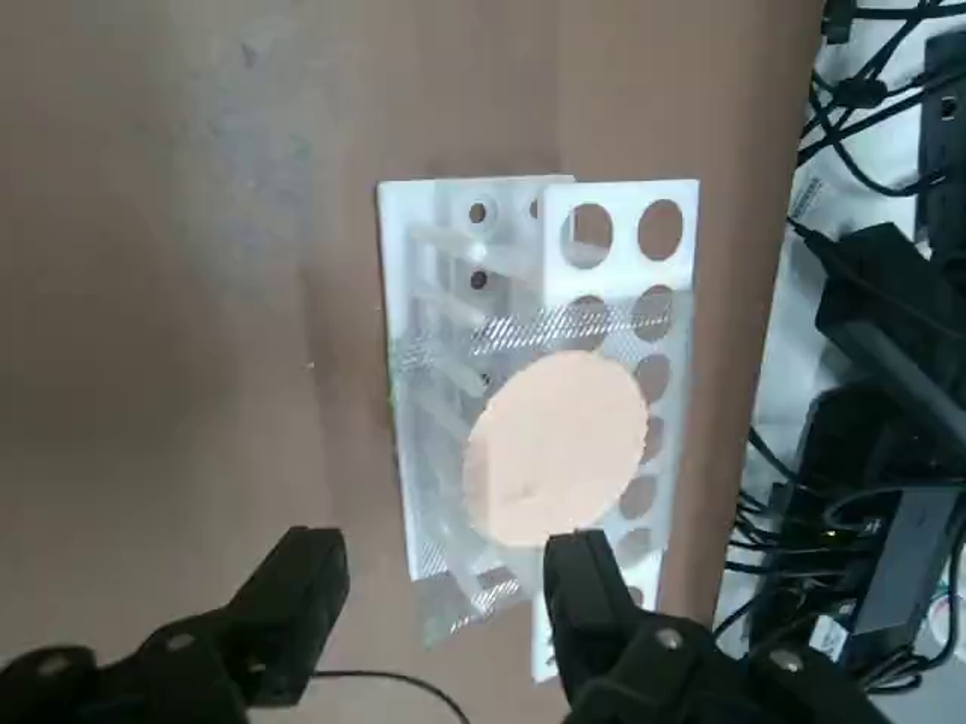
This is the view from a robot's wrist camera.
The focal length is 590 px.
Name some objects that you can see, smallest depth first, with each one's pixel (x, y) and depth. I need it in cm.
- beige round disc: [560, 442]; 22.8 cm
- clear plastic bag: [443, 377]; 26.2 cm
- white test tube rack: [461, 276]; 28.9 cm

